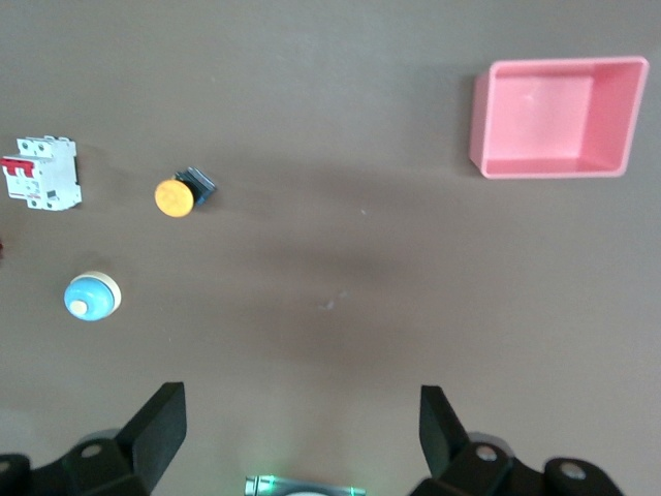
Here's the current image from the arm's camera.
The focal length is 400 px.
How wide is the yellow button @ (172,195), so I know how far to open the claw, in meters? Roughly 0.040 m
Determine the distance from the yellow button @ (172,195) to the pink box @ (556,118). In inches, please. Roughly 17.0 in
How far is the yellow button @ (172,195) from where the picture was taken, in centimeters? Roughly 41.4 cm
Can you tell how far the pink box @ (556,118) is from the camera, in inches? Roughly 17.7 in
